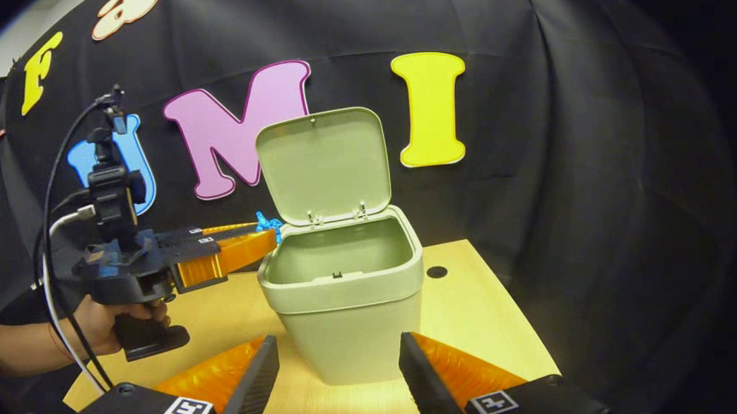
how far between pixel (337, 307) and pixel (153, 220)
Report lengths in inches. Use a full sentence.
Pixel (337, 307) and pixel (153, 220) sit about 26 inches from each other.
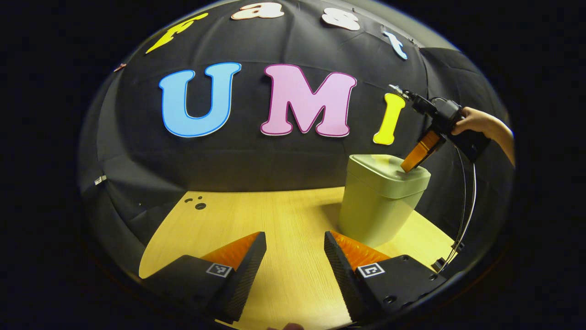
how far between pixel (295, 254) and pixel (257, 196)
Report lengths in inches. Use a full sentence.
Pixel (295, 254) and pixel (257, 196) sit about 14 inches from each other.
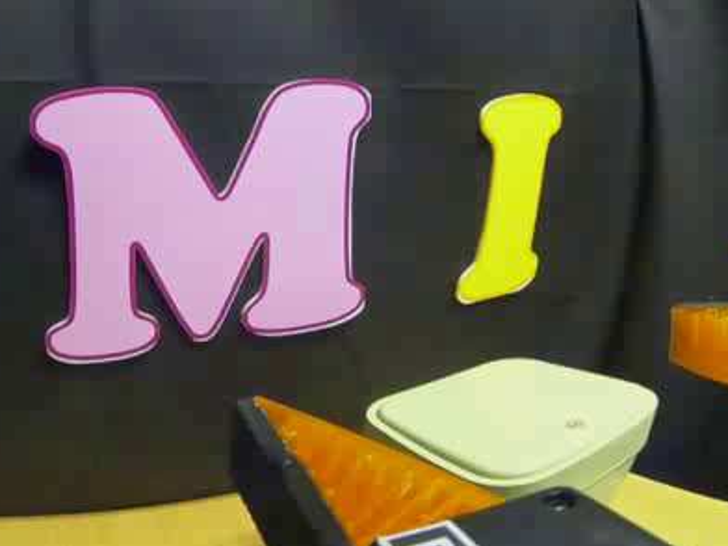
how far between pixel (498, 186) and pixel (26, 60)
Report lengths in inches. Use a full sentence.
Pixel (498, 186) and pixel (26, 60) sit about 23 inches from each other.
